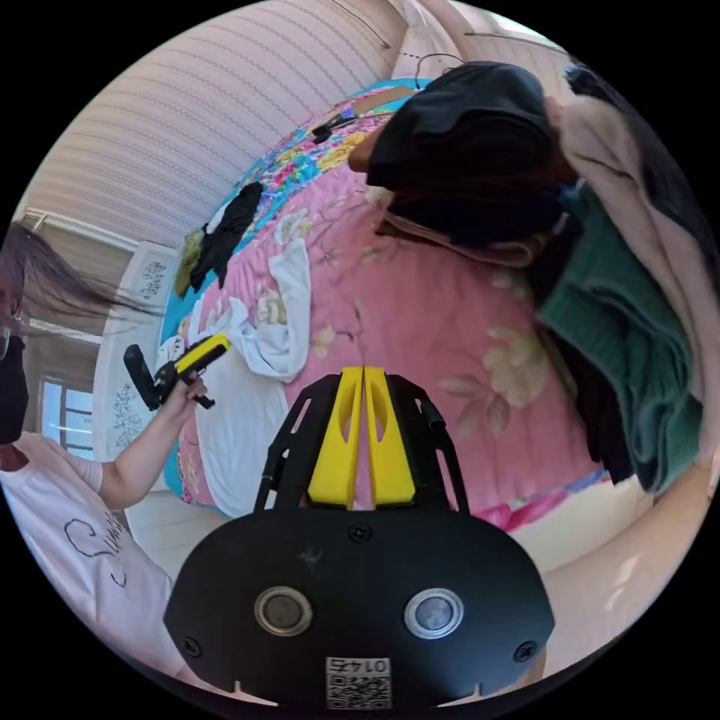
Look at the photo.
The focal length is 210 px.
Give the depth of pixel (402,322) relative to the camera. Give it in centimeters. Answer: 30.6cm.
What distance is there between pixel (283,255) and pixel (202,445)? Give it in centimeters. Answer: 66.2cm.
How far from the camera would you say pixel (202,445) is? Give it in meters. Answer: 0.570m.
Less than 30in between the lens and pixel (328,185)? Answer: Yes.
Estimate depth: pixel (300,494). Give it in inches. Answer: 2.2in.
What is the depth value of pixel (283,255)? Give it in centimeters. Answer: 47.9cm.
